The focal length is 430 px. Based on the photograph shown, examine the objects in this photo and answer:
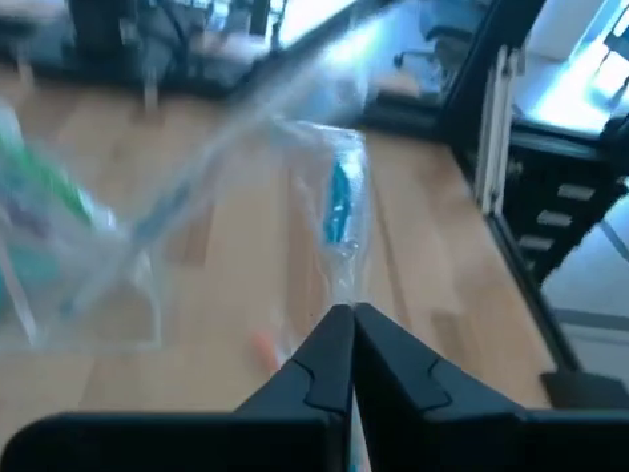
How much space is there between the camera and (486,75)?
0.410 meters

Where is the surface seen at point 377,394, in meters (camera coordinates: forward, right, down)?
(0.079, 0.012, 0.029)

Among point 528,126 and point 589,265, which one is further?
point 589,265

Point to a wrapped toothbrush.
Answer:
[339,212]

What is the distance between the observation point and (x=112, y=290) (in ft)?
0.786

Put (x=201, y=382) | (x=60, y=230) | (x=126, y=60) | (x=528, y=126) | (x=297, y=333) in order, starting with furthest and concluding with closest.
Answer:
(x=528, y=126) → (x=126, y=60) → (x=297, y=333) → (x=201, y=382) → (x=60, y=230)

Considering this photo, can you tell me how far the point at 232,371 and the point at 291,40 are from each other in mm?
311

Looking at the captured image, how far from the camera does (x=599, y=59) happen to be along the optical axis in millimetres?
3609

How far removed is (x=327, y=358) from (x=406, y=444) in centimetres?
1.8

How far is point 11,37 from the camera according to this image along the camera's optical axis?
1.312ft

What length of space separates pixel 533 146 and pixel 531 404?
0.321 m

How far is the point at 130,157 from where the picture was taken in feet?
1.104

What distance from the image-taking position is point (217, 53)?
45.0 cm

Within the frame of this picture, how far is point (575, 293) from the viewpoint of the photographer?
1.649 metres

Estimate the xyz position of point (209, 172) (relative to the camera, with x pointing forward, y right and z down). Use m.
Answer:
(0.159, -0.039, -0.023)

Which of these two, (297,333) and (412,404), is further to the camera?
(297,333)

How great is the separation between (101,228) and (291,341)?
0.386ft

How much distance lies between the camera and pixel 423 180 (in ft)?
1.336
